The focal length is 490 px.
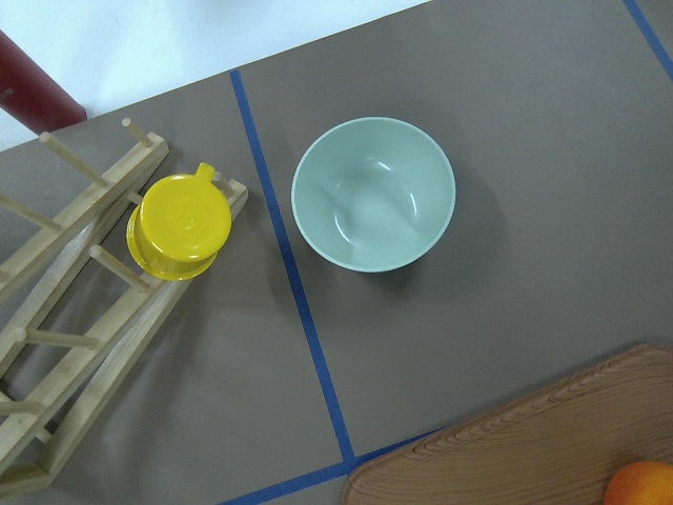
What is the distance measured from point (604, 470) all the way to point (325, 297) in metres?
0.259

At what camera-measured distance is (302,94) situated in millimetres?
502

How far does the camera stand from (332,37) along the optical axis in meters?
0.518

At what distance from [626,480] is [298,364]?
0.872ft

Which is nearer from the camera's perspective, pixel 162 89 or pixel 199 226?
pixel 199 226

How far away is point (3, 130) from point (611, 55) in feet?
2.137

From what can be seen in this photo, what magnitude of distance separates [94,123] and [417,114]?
13.41 inches

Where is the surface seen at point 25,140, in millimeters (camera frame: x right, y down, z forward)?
(-345, -128, 541)

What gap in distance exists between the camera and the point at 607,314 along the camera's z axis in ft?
1.353

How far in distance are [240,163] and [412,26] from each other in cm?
23.1

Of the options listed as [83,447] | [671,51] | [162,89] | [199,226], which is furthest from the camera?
[162,89]

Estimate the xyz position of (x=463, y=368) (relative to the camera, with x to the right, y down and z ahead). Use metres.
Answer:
(0.106, 0.096, 0.413)

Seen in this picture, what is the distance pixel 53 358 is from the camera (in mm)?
452

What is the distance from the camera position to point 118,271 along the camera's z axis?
0.359 meters

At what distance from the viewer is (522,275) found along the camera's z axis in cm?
42.9

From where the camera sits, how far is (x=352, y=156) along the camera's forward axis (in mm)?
446

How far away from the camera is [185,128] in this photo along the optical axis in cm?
50.4

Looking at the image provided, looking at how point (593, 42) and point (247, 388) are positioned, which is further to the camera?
point (593, 42)

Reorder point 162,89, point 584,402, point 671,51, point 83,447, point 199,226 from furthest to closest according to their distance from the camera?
1. point 162,89
2. point 671,51
3. point 83,447
4. point 584,402
5. point 199,226

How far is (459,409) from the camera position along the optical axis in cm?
40.5

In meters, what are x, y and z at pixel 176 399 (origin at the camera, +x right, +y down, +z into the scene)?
(-0.141, 0.126, 0.429)

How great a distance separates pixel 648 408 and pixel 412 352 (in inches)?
7.34
